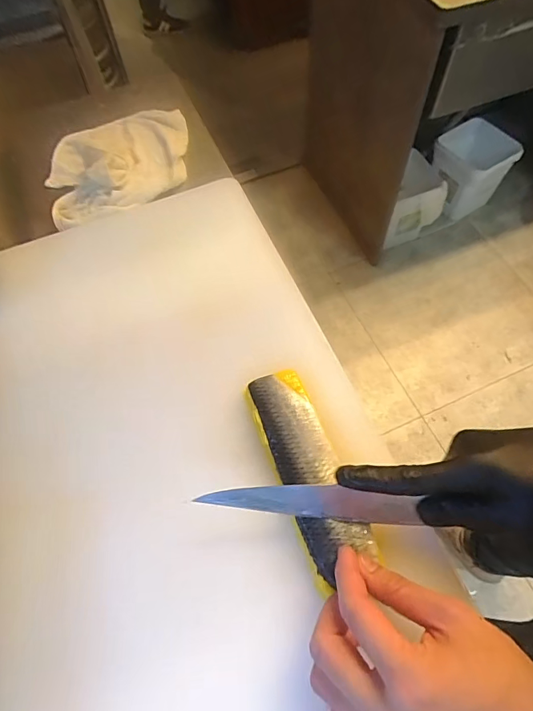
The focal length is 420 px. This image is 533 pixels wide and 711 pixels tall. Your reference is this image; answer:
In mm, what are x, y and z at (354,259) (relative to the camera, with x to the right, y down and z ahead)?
(346, -380, 1660)

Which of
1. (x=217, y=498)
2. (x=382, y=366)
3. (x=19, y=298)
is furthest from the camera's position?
(x=382, y=366)

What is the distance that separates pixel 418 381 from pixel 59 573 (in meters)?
1.30

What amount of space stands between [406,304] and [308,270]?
398mm

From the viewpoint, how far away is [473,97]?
3.994 feet

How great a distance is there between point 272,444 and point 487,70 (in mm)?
1317

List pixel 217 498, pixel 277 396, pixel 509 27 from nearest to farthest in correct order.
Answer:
pixel 217 498
pixel 277 396
pixel 509 27

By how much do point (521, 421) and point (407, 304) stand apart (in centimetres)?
54.9

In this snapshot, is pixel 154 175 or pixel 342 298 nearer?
pixel 154 175

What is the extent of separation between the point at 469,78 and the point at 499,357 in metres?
0.86

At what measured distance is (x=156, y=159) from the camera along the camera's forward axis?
0.54 metres

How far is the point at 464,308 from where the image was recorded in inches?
61.18

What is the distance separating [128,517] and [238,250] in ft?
0.99

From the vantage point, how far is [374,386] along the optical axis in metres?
1.41

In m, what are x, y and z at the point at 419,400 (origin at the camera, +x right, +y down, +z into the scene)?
(0.507, 0.151, 1.394)

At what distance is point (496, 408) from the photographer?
140.1cm

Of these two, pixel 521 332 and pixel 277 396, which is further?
pixel 521 332

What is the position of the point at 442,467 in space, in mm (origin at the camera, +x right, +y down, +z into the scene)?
(119, 75, 283)

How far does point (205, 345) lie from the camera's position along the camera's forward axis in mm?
456

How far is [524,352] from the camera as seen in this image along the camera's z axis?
145.3cm

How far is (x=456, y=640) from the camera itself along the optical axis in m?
0.23

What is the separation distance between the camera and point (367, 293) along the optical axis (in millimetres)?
1599
